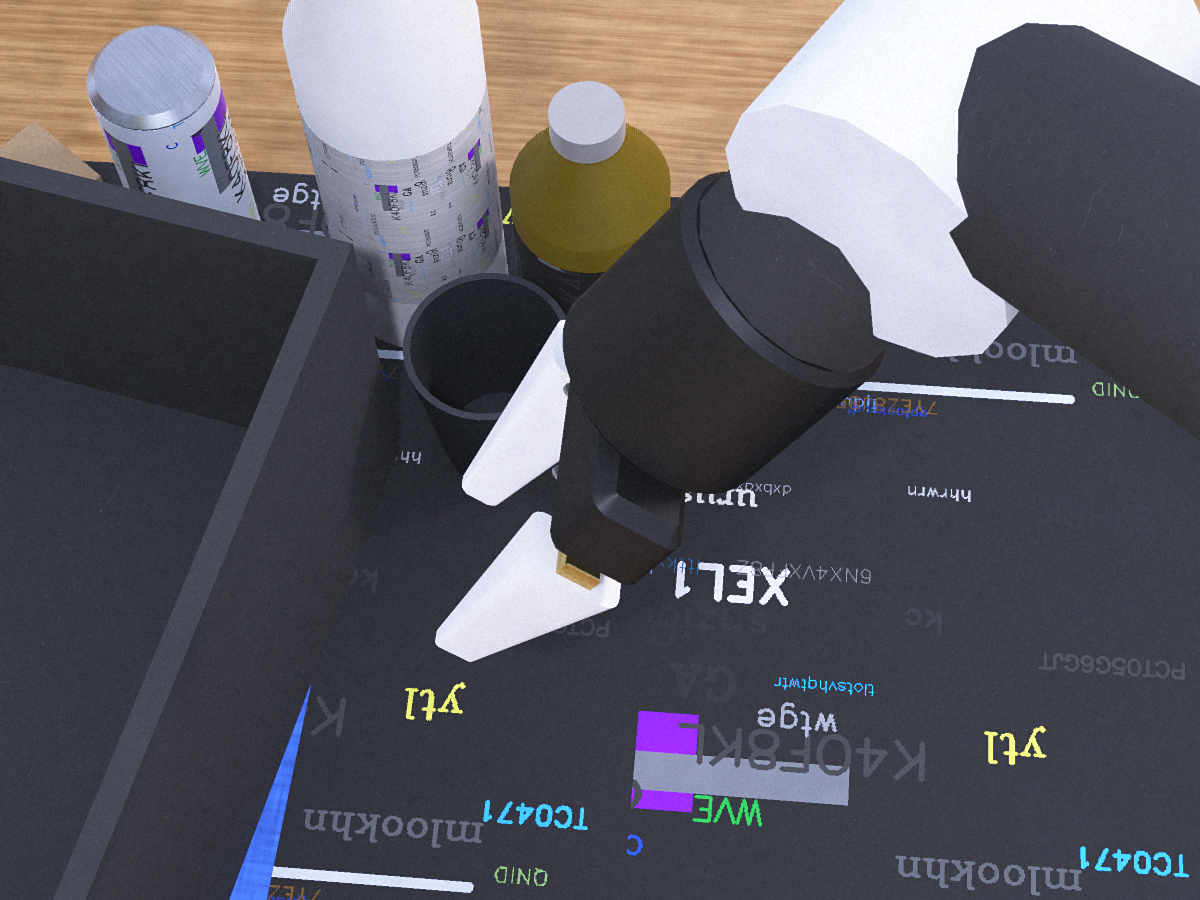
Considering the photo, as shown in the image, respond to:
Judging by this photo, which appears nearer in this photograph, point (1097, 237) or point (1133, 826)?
point (1097, 237)

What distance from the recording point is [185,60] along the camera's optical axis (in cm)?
91.6

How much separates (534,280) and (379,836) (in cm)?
23.8

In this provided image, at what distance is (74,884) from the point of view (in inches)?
28.45

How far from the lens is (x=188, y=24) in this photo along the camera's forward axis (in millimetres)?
1944

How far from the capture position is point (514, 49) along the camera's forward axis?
1.924 m

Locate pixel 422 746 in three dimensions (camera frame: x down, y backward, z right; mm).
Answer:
(123, -920, -73)

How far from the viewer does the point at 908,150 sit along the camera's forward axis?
1.682 ft

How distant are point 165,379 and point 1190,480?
0.447 m

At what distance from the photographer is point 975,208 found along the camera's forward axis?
0.510 metres

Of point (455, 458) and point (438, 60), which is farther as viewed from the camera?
point (455, 458)

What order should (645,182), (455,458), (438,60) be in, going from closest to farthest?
(438,60)
(645,182)
(455,458)

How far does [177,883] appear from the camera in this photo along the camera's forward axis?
81.7 centimetres

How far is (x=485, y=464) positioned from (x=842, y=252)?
0.637 ft

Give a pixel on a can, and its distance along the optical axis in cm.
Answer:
(169, 119), 90.5 cm

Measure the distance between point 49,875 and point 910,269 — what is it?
50.6cm

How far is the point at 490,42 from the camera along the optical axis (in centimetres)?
192.8

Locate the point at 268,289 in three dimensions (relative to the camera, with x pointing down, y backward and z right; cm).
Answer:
(-6.2, -86.2, -12.8)
